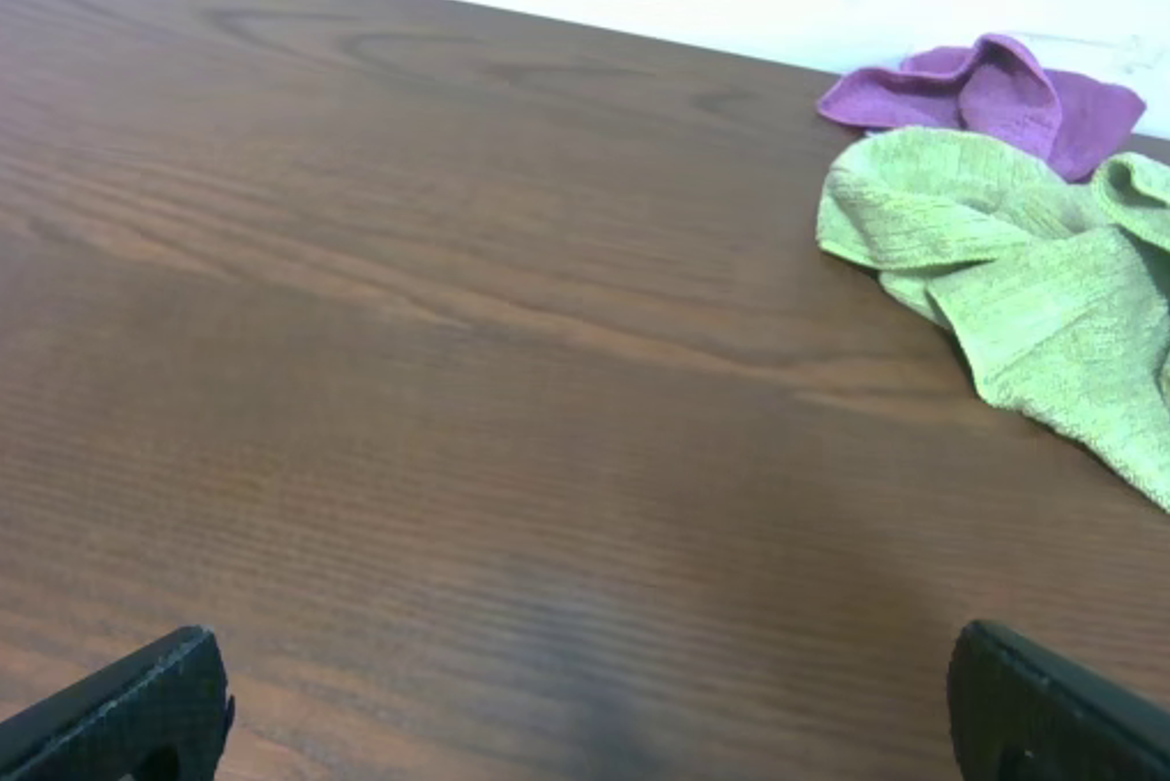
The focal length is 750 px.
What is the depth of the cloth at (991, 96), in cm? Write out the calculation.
Real span ≈ 16.4 cm
Edge pixels: (870, 67), (1130, 130)
Apparent span = sqrt((1130 - 870)^2 + (130 - 67)^2) = 268 px
Distance from the camera = focal length * real span / apparent span = 750 * 16.4 / 268 = 45.9 cm
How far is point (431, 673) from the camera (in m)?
0.222
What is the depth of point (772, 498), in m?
0.280
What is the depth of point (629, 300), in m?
0.348
